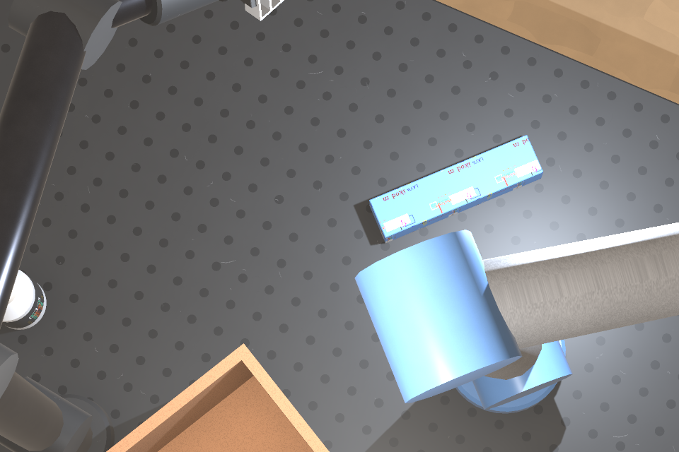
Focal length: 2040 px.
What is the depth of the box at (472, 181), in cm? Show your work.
Real span ≈ 18.0 cm
Edges: (376, 222), (535, 155)
Span in the image = √((535 − 376)² + (222 − 155)²) = 173 px
Depth = focal length × real span ÷ span in the image = 2040 × 18.0 ÷ 173 = 212.3 cm
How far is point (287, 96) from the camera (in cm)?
218.7
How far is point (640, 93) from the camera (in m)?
2.177
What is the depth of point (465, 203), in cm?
212.4
